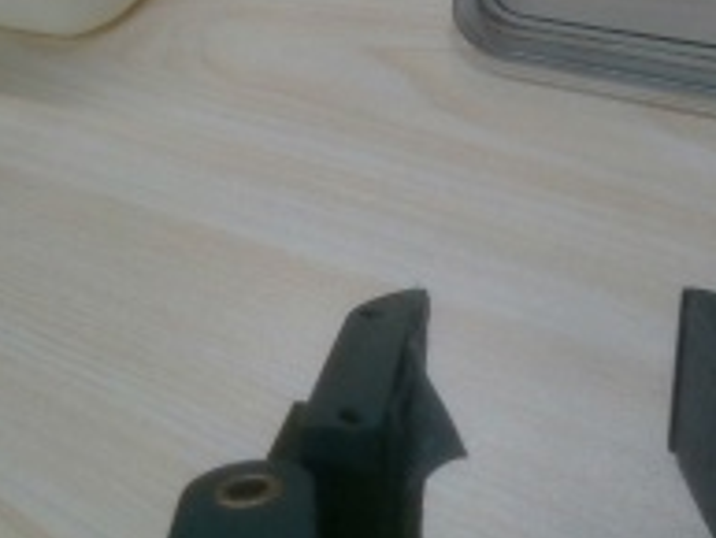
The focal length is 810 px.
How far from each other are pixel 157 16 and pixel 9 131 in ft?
0.20

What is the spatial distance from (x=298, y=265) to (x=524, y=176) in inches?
2.30

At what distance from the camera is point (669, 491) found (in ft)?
0.44

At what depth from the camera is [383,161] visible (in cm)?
20.9

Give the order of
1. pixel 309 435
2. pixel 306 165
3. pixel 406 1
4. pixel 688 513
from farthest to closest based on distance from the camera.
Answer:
pixel 406 1
pixel 306 165
pixel 688 513
pixel 309 435

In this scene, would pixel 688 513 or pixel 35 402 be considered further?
pixel 35 402

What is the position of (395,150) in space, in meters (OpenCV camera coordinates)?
(0.010, -0.030, 0.209)

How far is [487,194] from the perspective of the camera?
18.9cm

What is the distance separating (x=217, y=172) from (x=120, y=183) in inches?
1.27

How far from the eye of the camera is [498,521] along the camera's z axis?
0.468 ft

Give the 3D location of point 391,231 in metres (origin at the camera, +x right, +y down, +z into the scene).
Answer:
(0.009, -0.009, 0.194)

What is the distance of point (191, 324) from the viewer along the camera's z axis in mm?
202

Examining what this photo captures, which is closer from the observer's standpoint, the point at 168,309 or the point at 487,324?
the point at 487,324

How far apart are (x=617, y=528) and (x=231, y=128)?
6.25 inches

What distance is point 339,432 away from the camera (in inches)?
2.93

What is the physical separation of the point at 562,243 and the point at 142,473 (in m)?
0.10

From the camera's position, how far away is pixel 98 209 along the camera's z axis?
24.3 centimetres

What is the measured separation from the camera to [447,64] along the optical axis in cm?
22.1

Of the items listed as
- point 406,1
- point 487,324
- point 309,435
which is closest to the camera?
point 309,435

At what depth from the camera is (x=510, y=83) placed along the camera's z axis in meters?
0.21

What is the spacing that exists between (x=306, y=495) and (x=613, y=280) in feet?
0.36

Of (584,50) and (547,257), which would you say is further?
(584,50)

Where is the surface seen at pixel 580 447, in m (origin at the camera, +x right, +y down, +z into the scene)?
(0.041, 0.033, 0.144)
